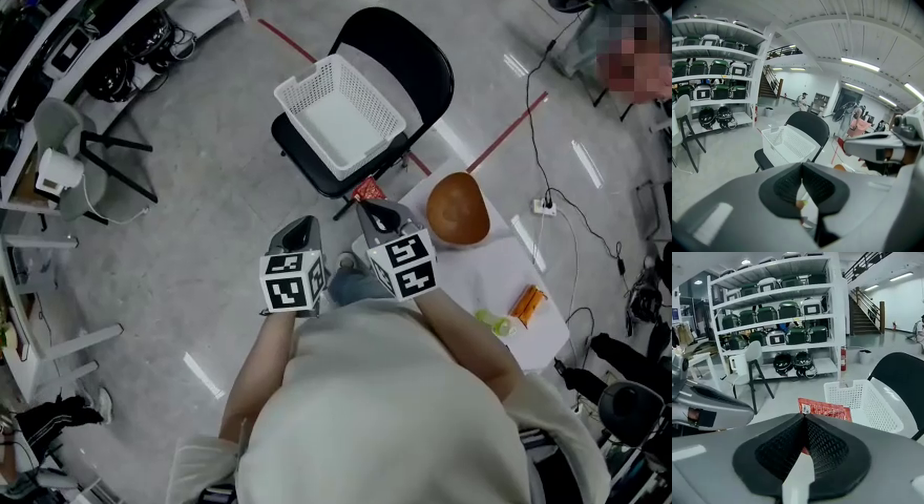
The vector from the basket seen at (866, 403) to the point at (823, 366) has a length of 1.35 metres.
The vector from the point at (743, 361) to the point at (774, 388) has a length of 0.67 metres.
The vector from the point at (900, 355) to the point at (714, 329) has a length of 2.24 metres.
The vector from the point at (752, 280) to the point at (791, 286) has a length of 0.82 metres.
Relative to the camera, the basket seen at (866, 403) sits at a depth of 0.58 metres.
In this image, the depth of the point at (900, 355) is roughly 0.42 metres.
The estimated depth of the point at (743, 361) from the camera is 1.31 metres.
